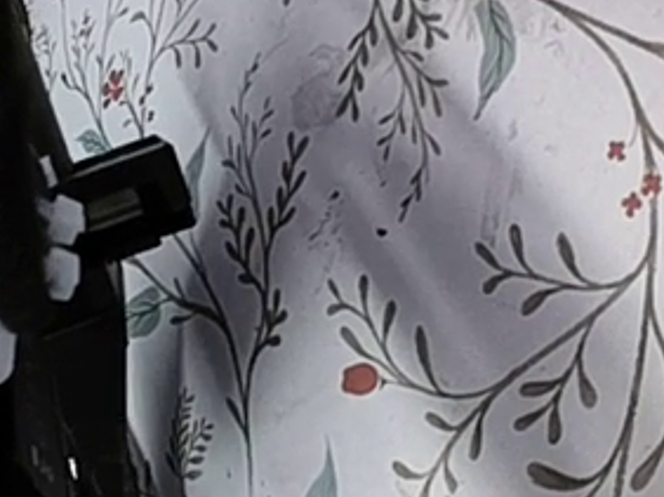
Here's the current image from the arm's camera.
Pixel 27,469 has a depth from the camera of 9 cm.
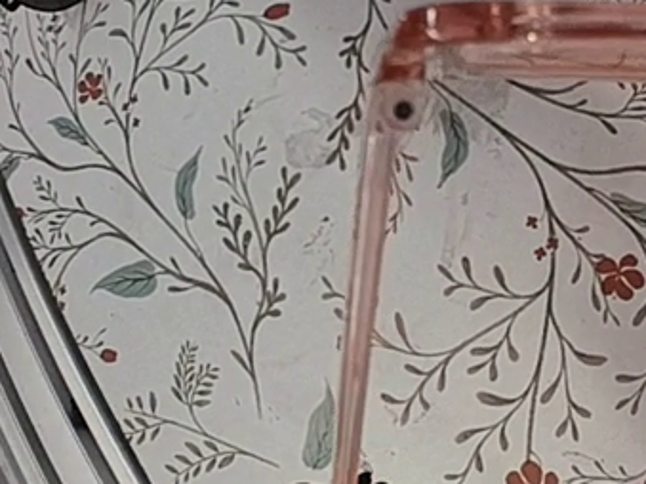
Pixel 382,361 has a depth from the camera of 22 cm.
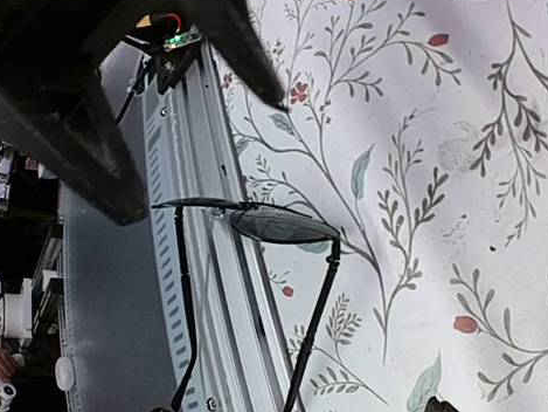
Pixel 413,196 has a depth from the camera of 17 cm.
